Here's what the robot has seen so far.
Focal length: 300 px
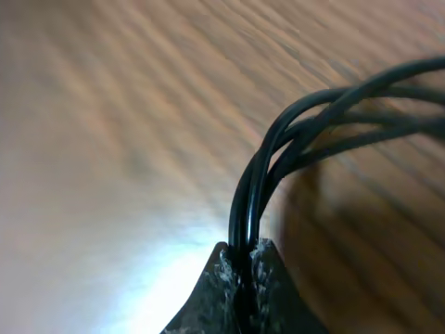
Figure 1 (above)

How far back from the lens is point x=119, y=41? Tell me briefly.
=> 16.0 cm.
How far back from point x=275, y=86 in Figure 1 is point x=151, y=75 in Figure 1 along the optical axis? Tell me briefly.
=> Approximately 2.4 cm.
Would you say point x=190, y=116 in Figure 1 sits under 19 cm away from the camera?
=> yep
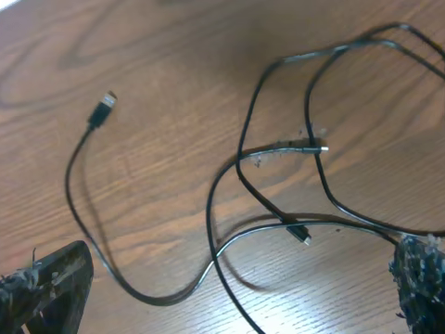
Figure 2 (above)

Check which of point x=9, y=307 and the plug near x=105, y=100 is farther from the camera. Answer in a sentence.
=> The plug near x=105, y=100 is further away.
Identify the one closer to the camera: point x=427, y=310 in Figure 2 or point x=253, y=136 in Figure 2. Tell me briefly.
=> Point x=427, y=310 in Figure 2, I think.
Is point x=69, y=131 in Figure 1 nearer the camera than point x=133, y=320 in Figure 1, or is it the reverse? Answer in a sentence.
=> The nearer one is point x=133, y=320 in Figure 1.
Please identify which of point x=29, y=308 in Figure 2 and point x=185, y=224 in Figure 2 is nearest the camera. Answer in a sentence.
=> Point x=29, y=308 in Figure 2 is nearer the lens.
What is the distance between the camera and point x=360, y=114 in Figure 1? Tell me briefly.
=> 10.9 cm, roughly.
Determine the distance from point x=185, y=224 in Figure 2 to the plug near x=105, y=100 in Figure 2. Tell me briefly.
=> approx 16.8 cm
